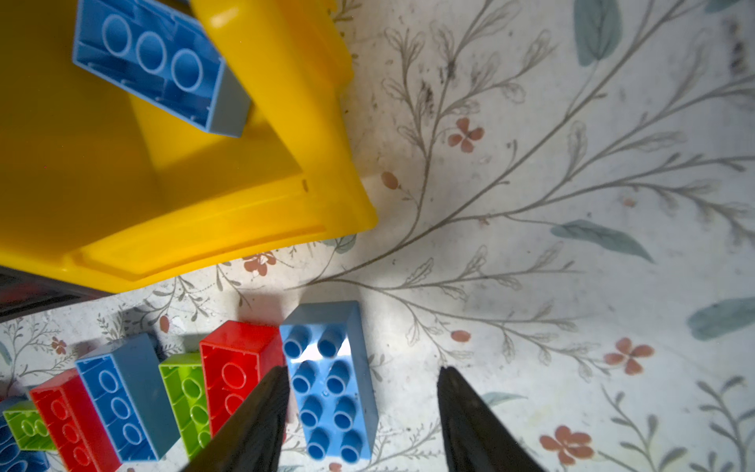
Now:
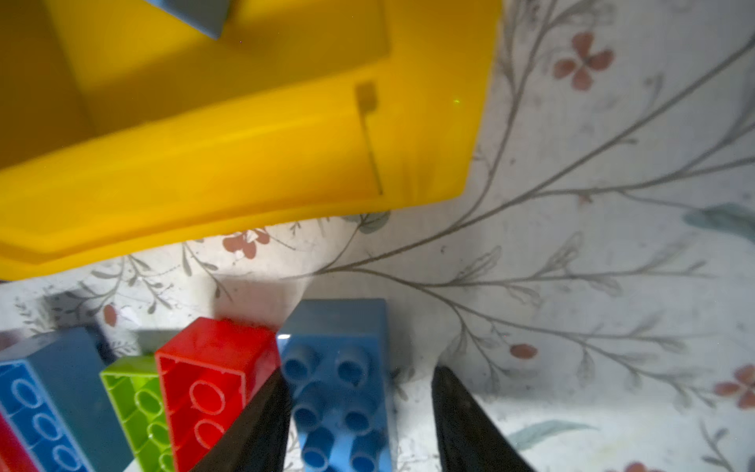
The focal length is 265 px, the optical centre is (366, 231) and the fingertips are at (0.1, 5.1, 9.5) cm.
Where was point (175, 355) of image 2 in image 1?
[212, 344]
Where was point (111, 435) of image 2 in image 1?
[163, 418]
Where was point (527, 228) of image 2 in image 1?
[448, 244]
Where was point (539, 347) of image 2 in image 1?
[471, 332]
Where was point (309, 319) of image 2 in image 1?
[302, 315]
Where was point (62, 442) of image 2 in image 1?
[130, 420]
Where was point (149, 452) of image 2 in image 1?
[191, 431]
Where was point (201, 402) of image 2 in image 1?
[229, 380]
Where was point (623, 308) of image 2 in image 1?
[525, 299]
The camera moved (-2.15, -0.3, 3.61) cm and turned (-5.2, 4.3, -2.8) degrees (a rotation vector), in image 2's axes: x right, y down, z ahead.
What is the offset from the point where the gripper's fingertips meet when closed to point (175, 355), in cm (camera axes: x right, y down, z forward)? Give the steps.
Match in image 1: (212, 344)
Lens distortion: small
Without the rotation = (212, 344) rotated by (5.2, -4.3, 2.8) degrees = (185, 313)
Shift in y = 313 − 355 = -42 px
Pixels from centre = 313 − 231 = 82 px
Depth = (focal length × move down − pixels from centre × move ahead) / shift = (265 × (-0.3) − 82 × 3.61) / (-42) = (-79.5 − 296.02) / (-42) = -375.52 / (-42) = 8.9 cm
Right of the camera ≈ -6.4 cm
Down from the camera ≈ 3.9 cm
Offset = (right, down, depth) − fingertips = (-6.4, 3.9, 8.9) − (0.1, 5.1, 9.5) = (-6.5, -1.2, -0.6) cm
Between the fingers? no
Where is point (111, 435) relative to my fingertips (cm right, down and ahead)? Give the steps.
Match in image 1: (163, 418)
Lens distortion: small
Without the rotation = (163, 418) rotated by (5.2, -4.3, 2.8) degrees = (134, 384)
Shift in y = 384 − 435 = -51 px
Pixels from centre = 384 − 231 = 153 px
Depth = (focal length × move down − pixels from centre × move ahead) / shift = (265 × (-0.3) − 153 × 3.61) / (-51) = (-79.5 − 552.33) / (-51) = -631.83 / (-51) = 12.4 cm
Right of the camera ≈ -12.0 cm
Down from the camera ≈ 9.0 cm
Offset = (right, down, depth) − fingertips = (-12.0, 9.0, 12.4) − (0.1, 5.1, 9.5) = (-12.1, 3.9, 2.9) cm
Between the fingers? no
